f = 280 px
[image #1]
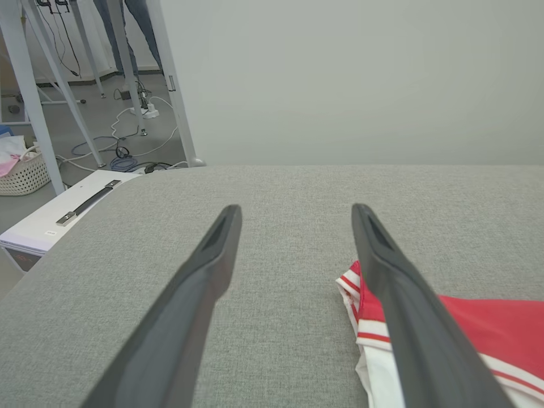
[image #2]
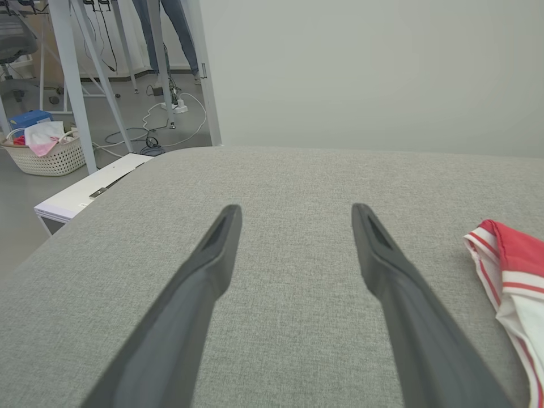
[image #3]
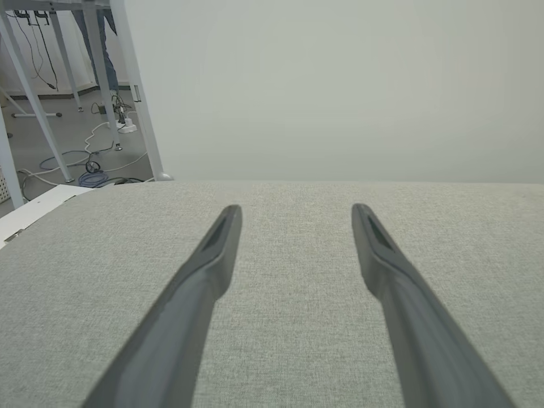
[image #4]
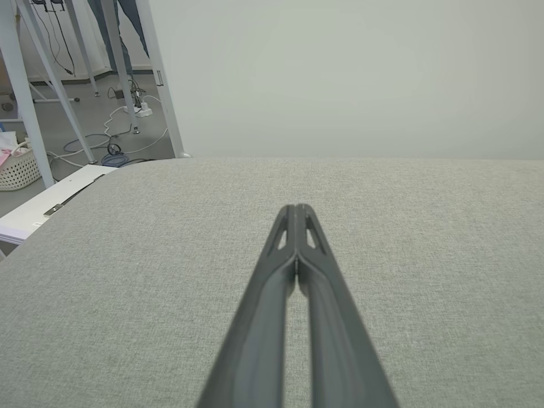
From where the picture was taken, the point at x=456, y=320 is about 21.6 centimetres away.
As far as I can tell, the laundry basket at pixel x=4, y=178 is 108.8 centimetres from the camera.
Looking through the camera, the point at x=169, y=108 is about 69.6 centimetres away.
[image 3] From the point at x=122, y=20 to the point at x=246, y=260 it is 55.3 centimetres.
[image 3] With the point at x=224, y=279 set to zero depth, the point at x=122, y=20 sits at 44.4 centimetres.
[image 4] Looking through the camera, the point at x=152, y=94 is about 217.5 centimetres away.
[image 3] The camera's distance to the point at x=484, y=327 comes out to 20.4 centimetres.
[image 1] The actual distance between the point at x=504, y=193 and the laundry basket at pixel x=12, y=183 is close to 152.1 centimetres.
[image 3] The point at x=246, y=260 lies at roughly 27.5 centimetres from the camera.
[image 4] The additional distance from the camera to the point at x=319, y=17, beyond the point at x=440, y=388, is 34.5 centimetres.
